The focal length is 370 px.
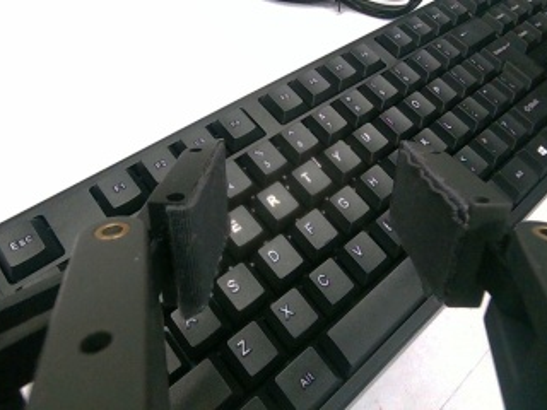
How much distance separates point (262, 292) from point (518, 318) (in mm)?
85

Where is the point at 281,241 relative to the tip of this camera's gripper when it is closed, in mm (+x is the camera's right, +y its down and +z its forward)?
(-5, 19, 36)

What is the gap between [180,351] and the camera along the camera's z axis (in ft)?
0.41

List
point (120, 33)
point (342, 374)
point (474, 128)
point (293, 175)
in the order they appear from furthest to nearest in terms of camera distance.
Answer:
point (120, 33) → point (474, 128) → point (293, 175) → point (342, 374)

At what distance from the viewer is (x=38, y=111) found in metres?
0.18

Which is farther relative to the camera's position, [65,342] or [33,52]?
[33,52]

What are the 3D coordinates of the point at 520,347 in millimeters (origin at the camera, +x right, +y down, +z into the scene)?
(44, 25, 63)

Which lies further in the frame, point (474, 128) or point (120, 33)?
point (120, 33)

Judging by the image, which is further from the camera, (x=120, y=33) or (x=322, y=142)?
(x=120, y=33)

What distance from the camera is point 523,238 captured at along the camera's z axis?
7.0 centimetres

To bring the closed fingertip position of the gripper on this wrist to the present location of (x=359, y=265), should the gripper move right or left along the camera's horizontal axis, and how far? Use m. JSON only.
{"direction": "right", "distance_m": 0.025}

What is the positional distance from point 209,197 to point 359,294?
0.08 m

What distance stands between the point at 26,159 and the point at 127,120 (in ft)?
0.15

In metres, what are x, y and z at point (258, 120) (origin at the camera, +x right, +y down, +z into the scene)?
(-0.007, -0.039, 0.173)

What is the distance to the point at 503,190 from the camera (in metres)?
0.17

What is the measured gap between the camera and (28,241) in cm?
13.3

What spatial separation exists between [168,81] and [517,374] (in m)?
0.20

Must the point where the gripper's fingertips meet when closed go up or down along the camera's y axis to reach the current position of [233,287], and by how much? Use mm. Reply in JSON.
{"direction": "down", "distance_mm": 34}

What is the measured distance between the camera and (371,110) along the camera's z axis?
0.18 metres

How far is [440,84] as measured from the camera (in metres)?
0.19

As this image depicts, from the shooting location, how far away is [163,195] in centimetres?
8.2

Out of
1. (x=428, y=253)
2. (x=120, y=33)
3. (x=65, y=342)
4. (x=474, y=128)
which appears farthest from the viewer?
(x=120, y=33)

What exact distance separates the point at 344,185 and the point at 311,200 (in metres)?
0.02

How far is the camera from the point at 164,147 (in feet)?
0.52

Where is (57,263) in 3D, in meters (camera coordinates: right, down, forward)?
(-0.076, 0.021, 0.133)

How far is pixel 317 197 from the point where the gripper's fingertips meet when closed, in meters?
0.05

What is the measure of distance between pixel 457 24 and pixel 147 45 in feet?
0.62
